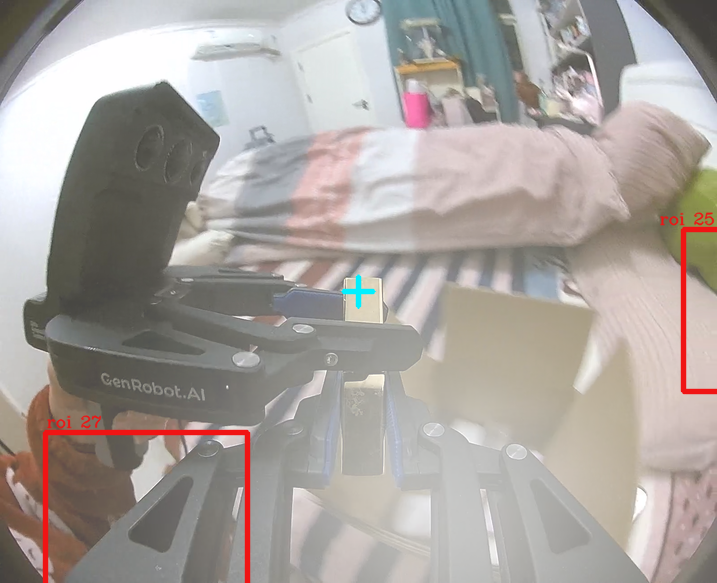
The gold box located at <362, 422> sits 103 millimetres from the camera.
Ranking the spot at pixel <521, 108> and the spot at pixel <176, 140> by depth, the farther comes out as the spot at pixel <521, 108>.
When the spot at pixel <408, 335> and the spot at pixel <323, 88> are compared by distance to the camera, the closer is the spot at pixel <408, 335>.
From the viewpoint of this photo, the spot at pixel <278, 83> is 2405 millimetres away.
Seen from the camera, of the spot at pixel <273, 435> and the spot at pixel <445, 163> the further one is the spot at pixel <445, 163>.
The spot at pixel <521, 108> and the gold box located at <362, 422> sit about 3001 millimetres from each other.
